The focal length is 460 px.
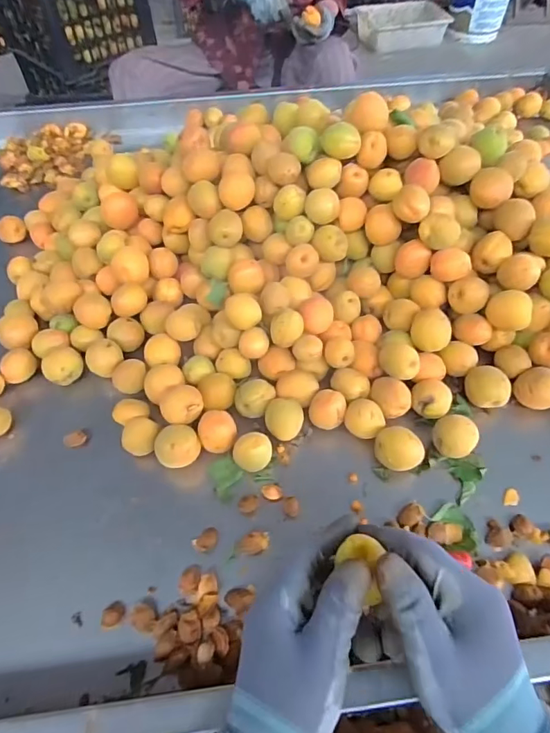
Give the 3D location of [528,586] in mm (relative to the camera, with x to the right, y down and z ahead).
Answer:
(221, 192, 406)

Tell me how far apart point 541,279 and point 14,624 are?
0.640 m

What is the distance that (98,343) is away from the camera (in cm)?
56.3

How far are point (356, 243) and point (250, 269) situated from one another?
0.143 meters

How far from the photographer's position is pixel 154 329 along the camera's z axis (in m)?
0.601

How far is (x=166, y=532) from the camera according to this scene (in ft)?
1.551

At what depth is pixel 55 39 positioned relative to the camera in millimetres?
1381

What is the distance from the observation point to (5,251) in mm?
748

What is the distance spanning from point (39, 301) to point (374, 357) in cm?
43.4

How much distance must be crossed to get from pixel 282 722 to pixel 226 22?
1.472m

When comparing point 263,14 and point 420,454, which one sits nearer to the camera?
point 420,454

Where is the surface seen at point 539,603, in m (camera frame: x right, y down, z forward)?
(0.227, 0.203, 0.399)

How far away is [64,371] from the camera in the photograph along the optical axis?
553mm

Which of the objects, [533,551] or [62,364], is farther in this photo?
[62,364]

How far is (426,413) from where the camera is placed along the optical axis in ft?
1.672

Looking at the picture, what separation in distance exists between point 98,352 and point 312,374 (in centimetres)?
25.8

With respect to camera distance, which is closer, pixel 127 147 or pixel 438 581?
pixel 438 581

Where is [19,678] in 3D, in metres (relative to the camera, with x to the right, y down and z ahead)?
(-0.214, 0.261, 0.389)

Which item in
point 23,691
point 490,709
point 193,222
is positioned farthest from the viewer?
point 193,222

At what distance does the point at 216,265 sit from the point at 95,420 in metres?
0.243

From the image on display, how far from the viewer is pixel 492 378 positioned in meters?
0.518

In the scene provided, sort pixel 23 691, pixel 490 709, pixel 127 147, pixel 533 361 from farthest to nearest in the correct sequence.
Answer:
1. pixel 127 147
2. pixel 533 361
3. pixel 23 691
4. pixel 490 709

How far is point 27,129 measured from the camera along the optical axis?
99.3 cm
